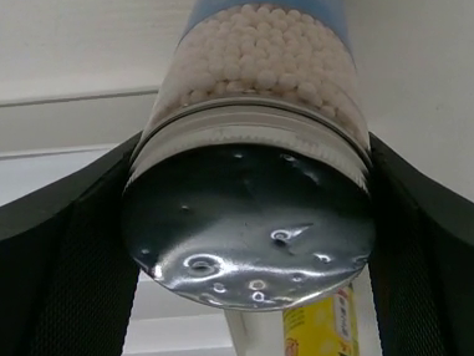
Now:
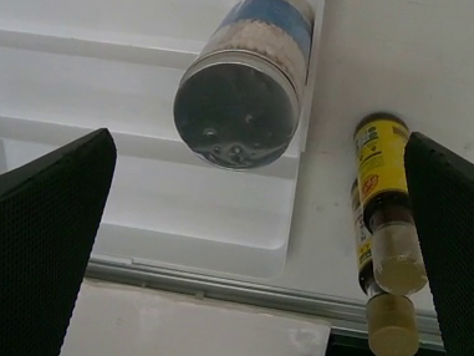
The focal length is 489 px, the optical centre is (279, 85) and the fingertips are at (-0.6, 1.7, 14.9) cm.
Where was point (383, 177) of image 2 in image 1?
[303, 348]
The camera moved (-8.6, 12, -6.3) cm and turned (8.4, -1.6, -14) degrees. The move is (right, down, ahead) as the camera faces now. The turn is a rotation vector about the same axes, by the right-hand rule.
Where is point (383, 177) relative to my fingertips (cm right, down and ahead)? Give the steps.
Match in image 1: (303, 348)
Lens distortion: small
Corrected for the turn = (303, 348) rotated by (-8.4, 1.6, 14) degrees = (240, 448)
Shift in y = 448 - 177 = 271 px
Pixels from centre = 448 - 85 = 363 px
Depth = (focal length · move down - pixels from centre · move ahead) / shift = (489 · 12 - 363 · (-6.3)) / 271 = (5868 - (-2286.9)) / 271 = 8154.9 / 271 = 30.1 cm
Right of the camera = (x - centre x) · depth / focal length = (383 - 279) · 30.1 / 489 = 6.4 cm
Down from the camera = (y - centre y) · depth / focal length = (177 - 85) · 30.1 / 489 = 5.7 cm
From the fingertips = (right, down, depth) - fingertips = (6.4, 5.7, 30.1) - (-0.6, 1.7, 14.9) = (7.0, 4.0, 15.2) cm
Would closing now pinch that exact spot? no
